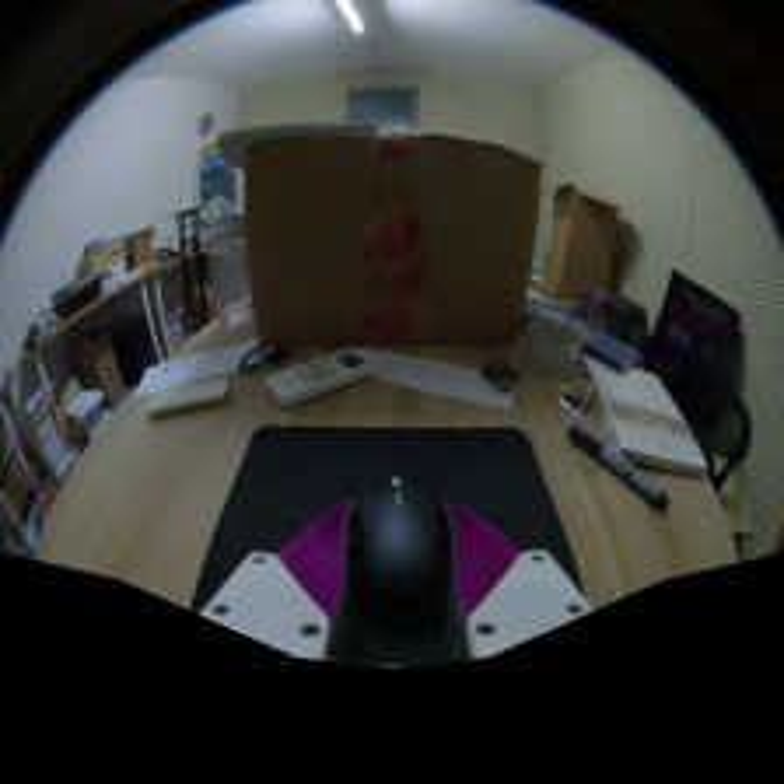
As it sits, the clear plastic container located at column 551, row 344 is five centimetres tall.
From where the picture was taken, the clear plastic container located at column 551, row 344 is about thirty-eight centimetres away.
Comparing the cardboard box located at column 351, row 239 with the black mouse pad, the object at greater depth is the cardboard box.
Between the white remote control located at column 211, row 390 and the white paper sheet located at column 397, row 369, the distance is twenty-three centimetres.
